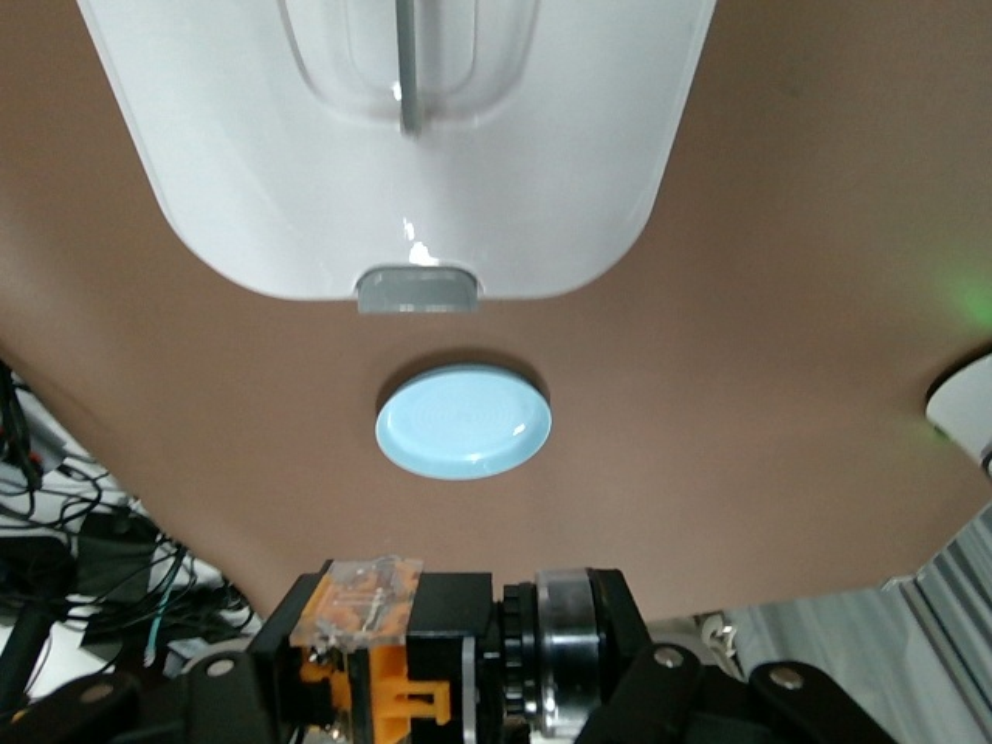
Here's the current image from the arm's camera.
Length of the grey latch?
around 6.4cm
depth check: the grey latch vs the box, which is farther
the grey latch
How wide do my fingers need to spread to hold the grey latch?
around 2.5cm
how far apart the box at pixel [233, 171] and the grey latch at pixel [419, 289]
around 10.2cm
